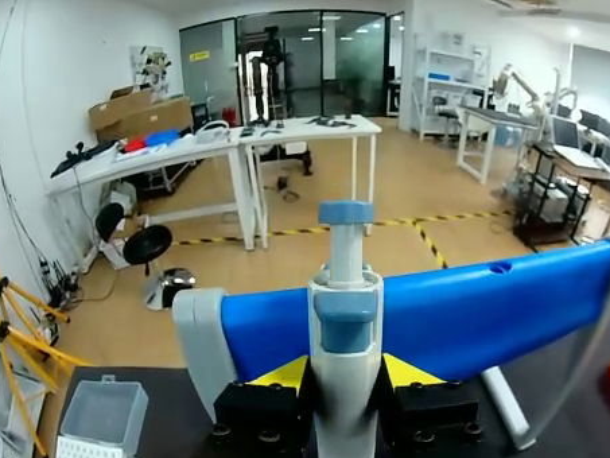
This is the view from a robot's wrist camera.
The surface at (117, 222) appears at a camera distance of 1.41 m.
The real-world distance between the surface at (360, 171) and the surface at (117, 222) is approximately 2.32 m.
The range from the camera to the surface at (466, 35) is 3.25 m.
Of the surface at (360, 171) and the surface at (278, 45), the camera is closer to the surface at (278, 45).
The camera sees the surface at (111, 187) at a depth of 2.42 m.
